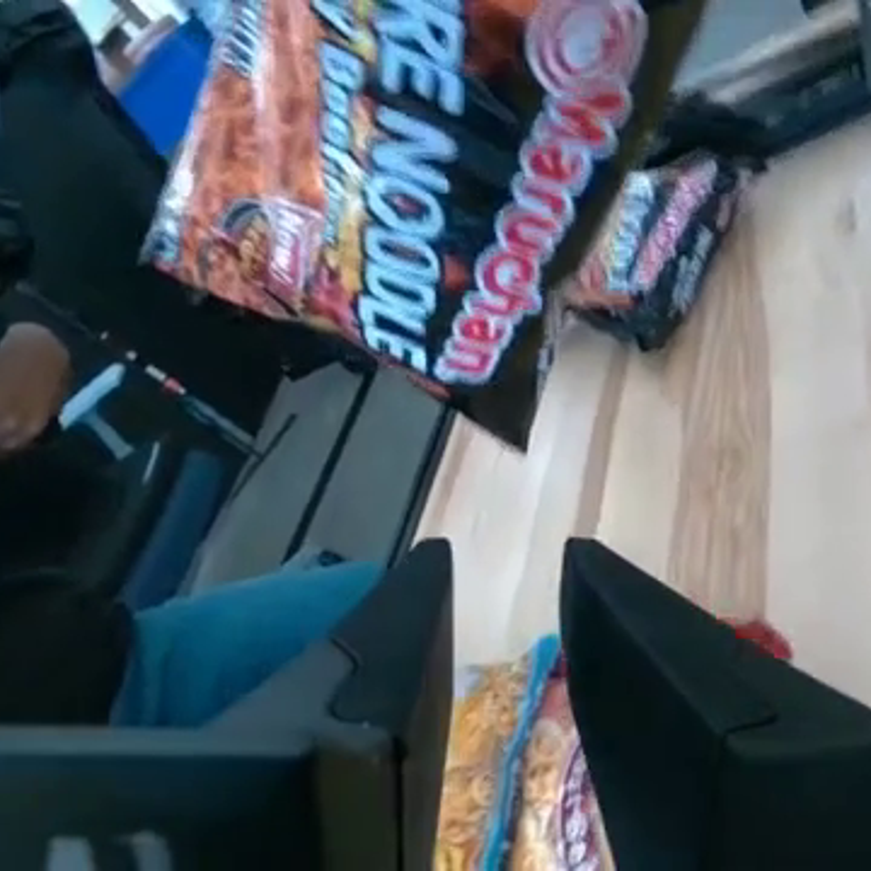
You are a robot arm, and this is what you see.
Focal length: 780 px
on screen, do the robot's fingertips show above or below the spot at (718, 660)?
Above.
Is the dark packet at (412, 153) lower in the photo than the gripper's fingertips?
No.
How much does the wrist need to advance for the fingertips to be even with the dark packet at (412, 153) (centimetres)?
9.2 cm.
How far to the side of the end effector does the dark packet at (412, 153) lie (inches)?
0.6 in to the left.
